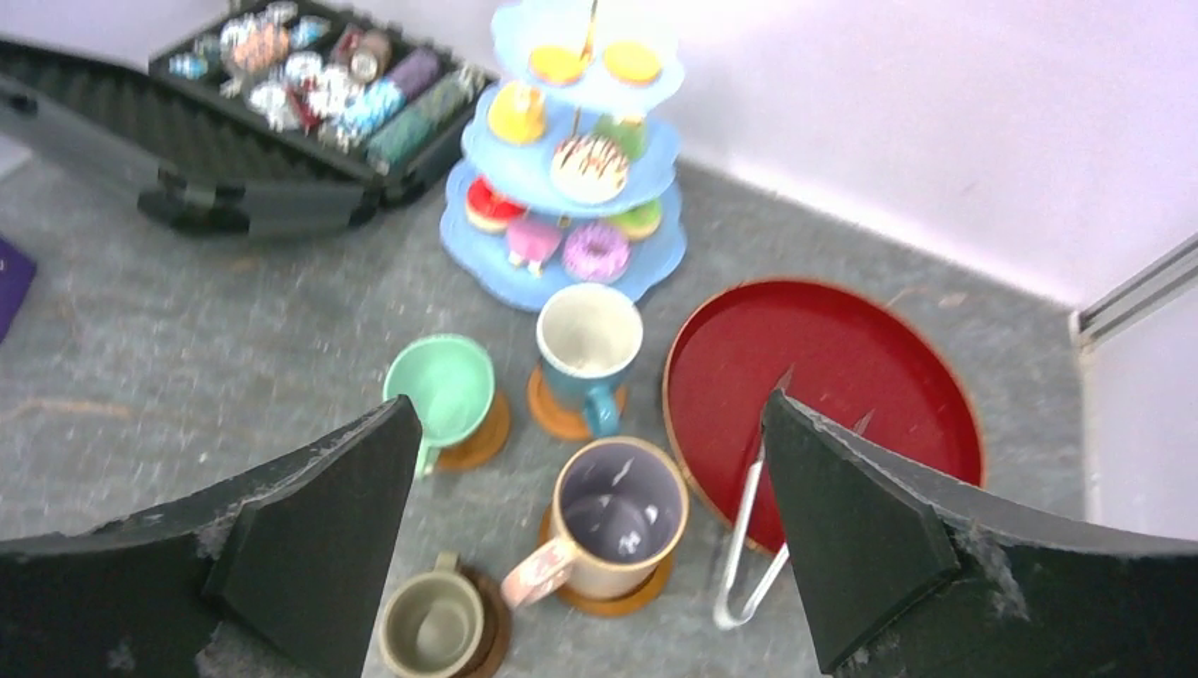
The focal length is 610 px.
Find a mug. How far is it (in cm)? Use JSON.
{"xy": [588, 321], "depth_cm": 49.9}
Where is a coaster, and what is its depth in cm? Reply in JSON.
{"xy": [562, 423], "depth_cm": 54.2}
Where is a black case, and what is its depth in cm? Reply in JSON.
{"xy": [72, 116], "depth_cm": 42.4}
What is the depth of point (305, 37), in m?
0.71
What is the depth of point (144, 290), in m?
0.57
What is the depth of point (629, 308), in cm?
48.7
